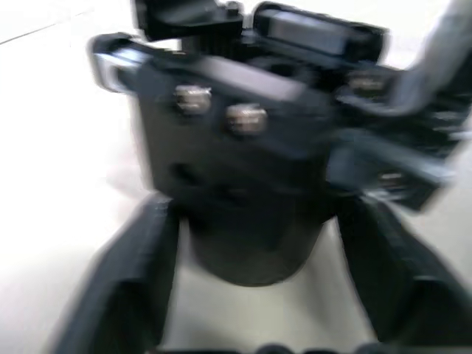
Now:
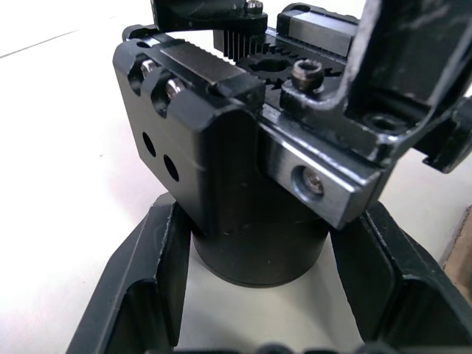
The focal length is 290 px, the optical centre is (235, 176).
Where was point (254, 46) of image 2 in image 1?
moved
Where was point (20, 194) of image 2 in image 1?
[7, 252]
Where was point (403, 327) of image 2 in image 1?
on the gripper
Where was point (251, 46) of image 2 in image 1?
moved
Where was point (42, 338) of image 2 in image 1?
out of view
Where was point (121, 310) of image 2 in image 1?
on the gripper
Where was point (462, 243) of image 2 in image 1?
out of view
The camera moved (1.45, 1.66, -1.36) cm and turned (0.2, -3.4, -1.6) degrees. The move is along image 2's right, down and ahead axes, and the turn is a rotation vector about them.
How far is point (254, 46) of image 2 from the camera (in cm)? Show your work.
Match in image 1: it moved, so can't triangulate
Estimated depth ≈ 7.7 cm
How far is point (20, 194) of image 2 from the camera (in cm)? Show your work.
Match in image 1: (7, 252)
Lens distortion: small
Corrected for the turn = (7, 252) rotated by (-0.2, 3.4, 1.6) degrees = (32, 244)
Parallax in y = 244 - 194 = 50 px
Pixels from centre = 244 - 176 = 68 px
Depth = (focal length * move down - pixels from centre * move ahead) / parallax = (290 * 1.66 - 68 * (-1.36)) / 50 = (481.4 - (-92.48)) / 50 = 573.88 / 50 = 11.5 cm
